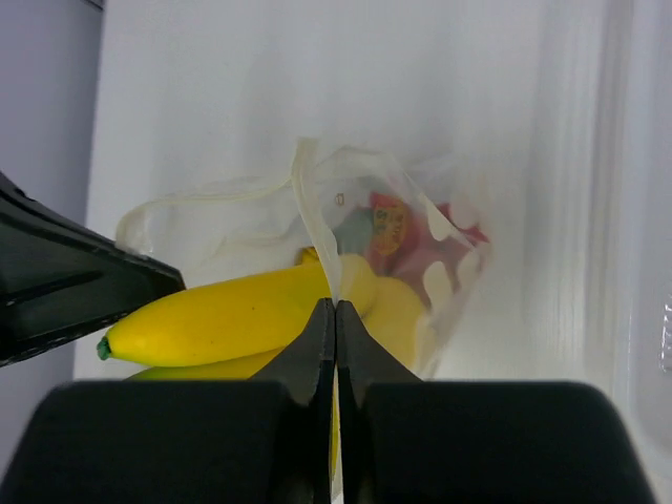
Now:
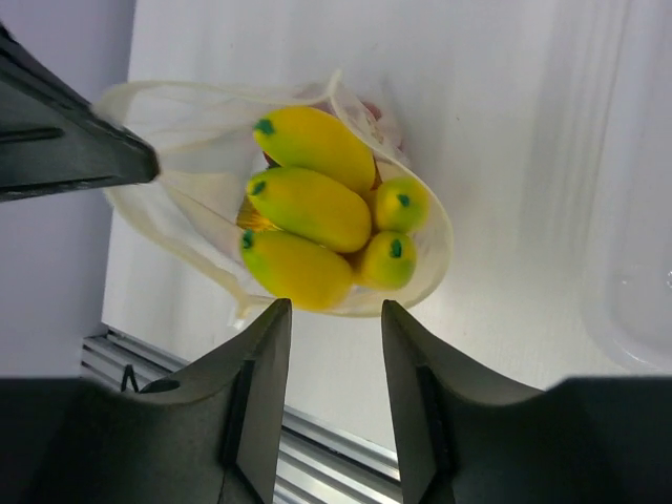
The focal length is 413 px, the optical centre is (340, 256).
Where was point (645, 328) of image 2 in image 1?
[646, 408]
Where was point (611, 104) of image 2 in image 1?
[591, 206]
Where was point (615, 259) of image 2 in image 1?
[612, 346]
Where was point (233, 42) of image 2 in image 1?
[209, 130]
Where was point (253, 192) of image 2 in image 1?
moved
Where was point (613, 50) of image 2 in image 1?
[587, 159]
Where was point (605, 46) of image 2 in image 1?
[579, 155]
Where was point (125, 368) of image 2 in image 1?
hidden
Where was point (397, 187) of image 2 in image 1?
moved
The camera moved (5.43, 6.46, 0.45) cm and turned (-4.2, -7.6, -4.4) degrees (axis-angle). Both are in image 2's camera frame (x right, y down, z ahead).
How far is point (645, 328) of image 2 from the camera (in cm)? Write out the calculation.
In image 1: (646, 408)
Lens distortion: small
Corrected for the turn = (646, 408) rotated by (4.2, 7.6, 4.4) degrees = (717, 417)
Shift in y = 417 - 328 = 89 px
Pixels from centre = 417 - 256 = 161 px
Depth = (focal length * move down - pixels from centre * move ahead) / shift = (413 * 6.46 - 161 * 0.45) / 89 = (2667.98 - 72.45) / 89 = 2595.53 / 89 = 29.2 cm
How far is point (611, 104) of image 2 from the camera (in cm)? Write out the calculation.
In image 1: (591, 206)
Lens distortion: small
Corrected for the turn = (591, 206) rotated by (4.2, 7.6, 4.4) degrees = (681, 192)
Shift in y = 192 - 104 = 88 px
Pixels from centre = 192 - 256 = -64 px
Depth = (focal length * move down - pixels from centre * move ahead) / shift = (413 * 6.46 - (-64) * 0.45) / 88 = (2667.98 - (-28.8)) / 88 = 2696.78 / 88 = 30.6 cm
